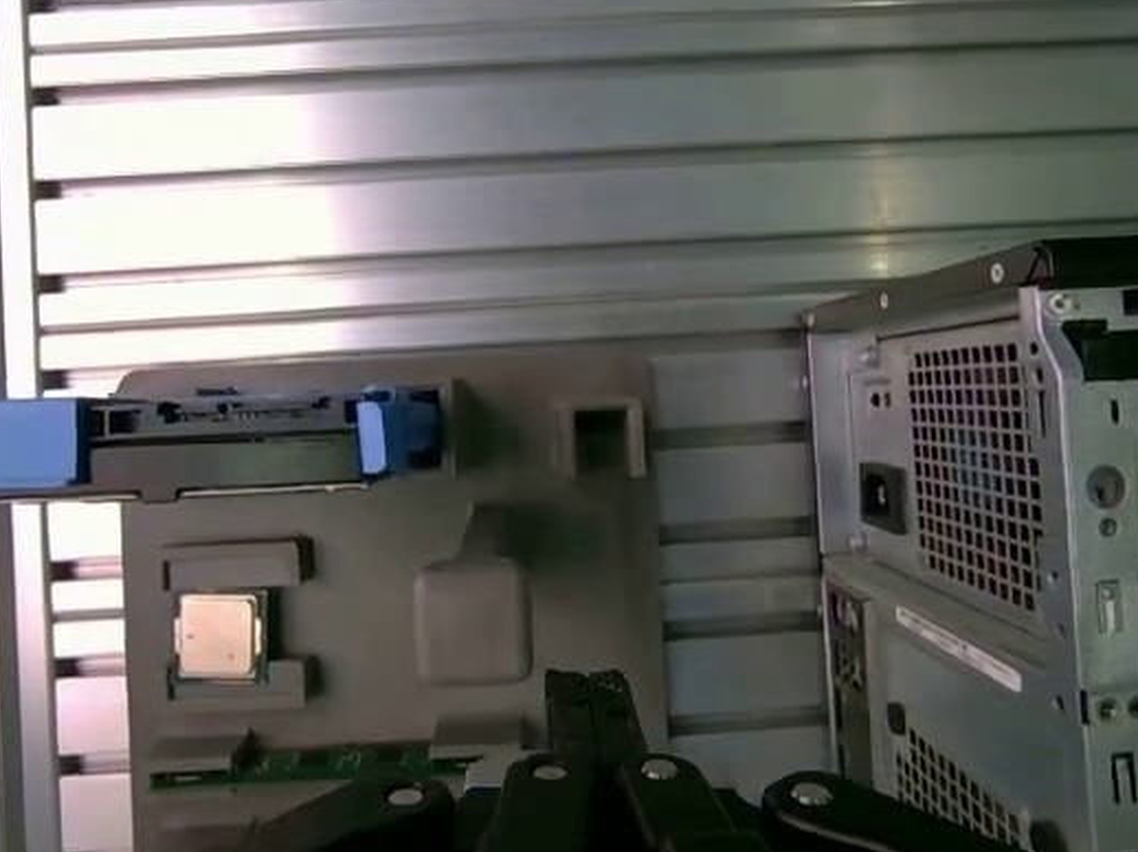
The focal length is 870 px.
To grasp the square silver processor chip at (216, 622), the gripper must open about 3.3 cm.
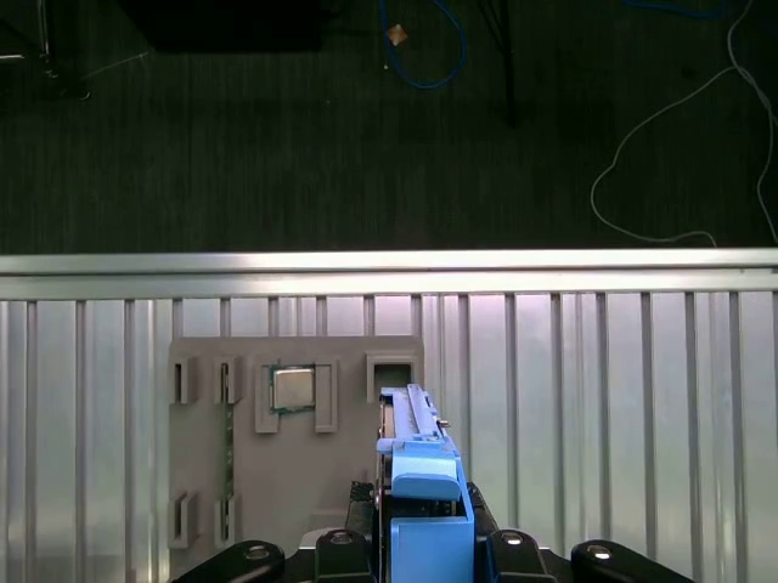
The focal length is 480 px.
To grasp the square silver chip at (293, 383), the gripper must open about 3.1 cm.
